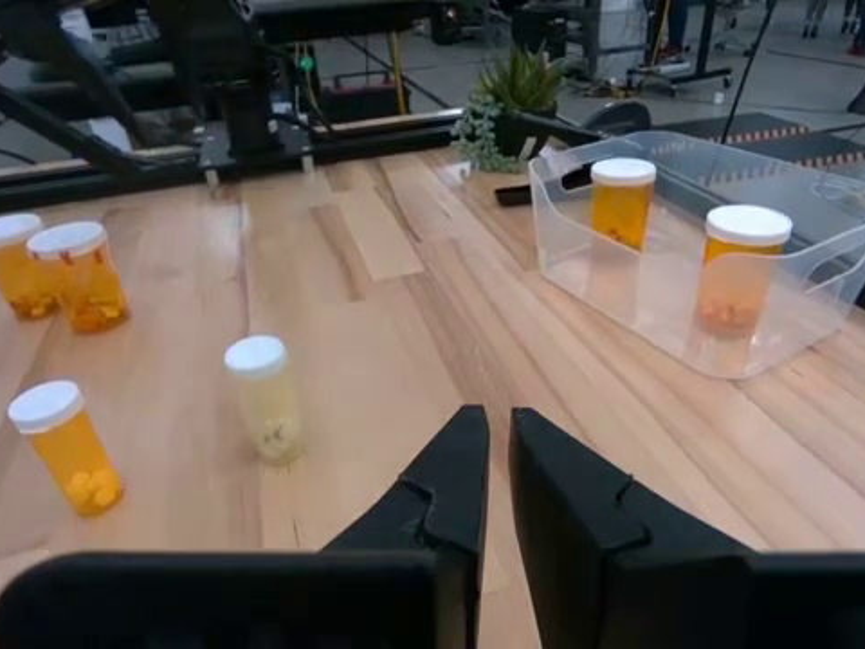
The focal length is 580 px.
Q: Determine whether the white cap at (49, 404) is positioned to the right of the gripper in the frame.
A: nope
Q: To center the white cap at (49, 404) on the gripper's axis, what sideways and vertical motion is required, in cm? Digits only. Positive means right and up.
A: -18.1, -6.2
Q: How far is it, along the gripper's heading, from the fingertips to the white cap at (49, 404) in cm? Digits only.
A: 12.3
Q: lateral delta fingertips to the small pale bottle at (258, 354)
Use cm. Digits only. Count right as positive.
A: -9.9
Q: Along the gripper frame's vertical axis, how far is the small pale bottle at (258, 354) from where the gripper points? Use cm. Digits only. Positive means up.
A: -5.2
